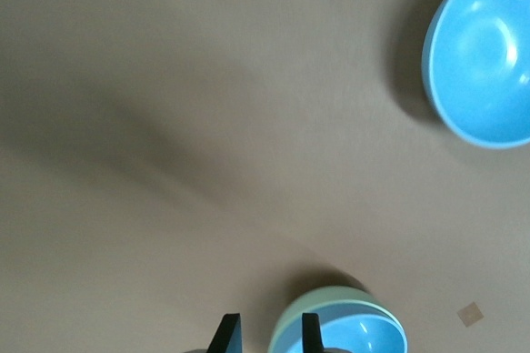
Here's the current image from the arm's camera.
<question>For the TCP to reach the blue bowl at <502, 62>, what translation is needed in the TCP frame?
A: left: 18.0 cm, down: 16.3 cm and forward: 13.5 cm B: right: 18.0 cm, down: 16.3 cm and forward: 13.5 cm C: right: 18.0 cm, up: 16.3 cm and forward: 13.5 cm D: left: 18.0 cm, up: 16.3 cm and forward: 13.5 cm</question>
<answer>C</answer>
